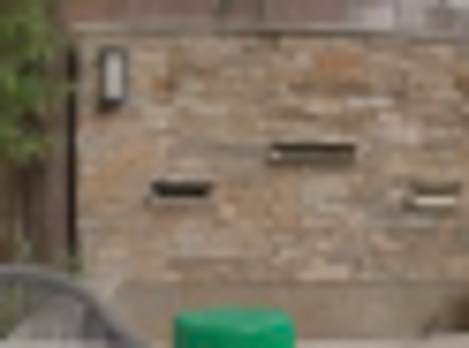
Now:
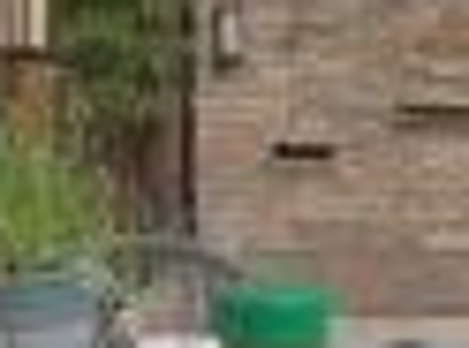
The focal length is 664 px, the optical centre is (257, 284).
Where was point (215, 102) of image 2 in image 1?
[97, 142]
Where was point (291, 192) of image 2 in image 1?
[170, 230]
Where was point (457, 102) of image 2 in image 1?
[331, 139]
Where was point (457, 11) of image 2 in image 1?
[333, 51]
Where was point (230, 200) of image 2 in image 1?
[112, 237]
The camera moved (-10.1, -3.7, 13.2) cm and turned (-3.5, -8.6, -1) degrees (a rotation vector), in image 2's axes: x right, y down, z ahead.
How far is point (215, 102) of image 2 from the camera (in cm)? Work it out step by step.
Same point in image 1: (97, 142)
Lens distortion: too large to triangulate
Estimated depth ~ 325.6 cm
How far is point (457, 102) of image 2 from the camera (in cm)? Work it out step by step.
Same point in image 1: (331, 139)
Lens distortion: too large to triangulate
Estimated depth ~ 327.1 cm
